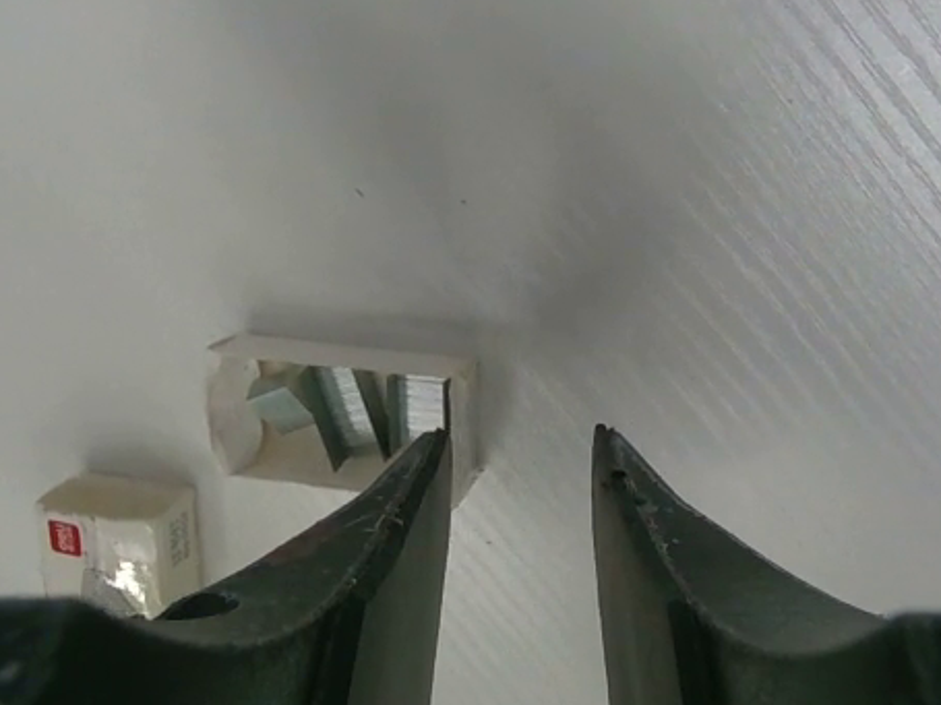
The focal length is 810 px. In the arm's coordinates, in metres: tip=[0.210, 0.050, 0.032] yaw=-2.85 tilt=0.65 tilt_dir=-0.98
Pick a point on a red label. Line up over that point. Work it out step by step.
Red label: at (67, 538)
Going straight down, the gripper lands at: (546, 406)
Gap right in the picture ≈ -0.107 m
Gap up in the picture ≈ -0.035 m
Picture right, in the arm's axes = (cos(yaw), sin(yaw)) = (cos(-2.85), sin(-2.85)) = (-0.958, -0.287)
Picture up, in the arm's axes = (-sin(yaw), cos(yaw)) = (0.287, -0.958)
Move = gap right × picture right + gap up × picture up = -0.107 × (-0.958, -0.287) + (-0.035) × (0.287, -0.958) = (0.092, 0.064) m
Target = tip + move = (0.210, 0.050) + (0.092, 0.064) = (0.302, 0.114) m
Length of the move = √(0.092² + 0.064²) = 0.112 m
Already lined up (within 0.02 m)? 0.112 ≥ 0.02, so no
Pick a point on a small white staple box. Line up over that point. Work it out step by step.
Small white staple box: at (116, 536)
Going straight down, the gripper lands at: (546, 406)
Gap right in the picture ≈ -0.095 m
Gap up in the picture ≈ -0.033 m
Picture right, in the arm's axes = (cos(yaw), sin(yaw)) = (cos(-2.85), sin(-2.85)) = (-0.958, -0.287)
Picture up, in the arm's axes = (-sin(yaw), cos(yaw)) = (0.287, -0.958)
Move = gap right × picture right + gap up × picture up = -0.095 × (-0.958, -0.287) + (-0.033) × (0.287, -0.958) = (0.082, 0.059) m
Target = tip + move = (0.210, 0.050) + (0.082, 0.059) = (0.292, 0.109) m
Length of the move = √(0.082² + 0.059²) = 0.101 m
Already lined up (within 0.02 m)? 0.101 ≥ 0.02, so no
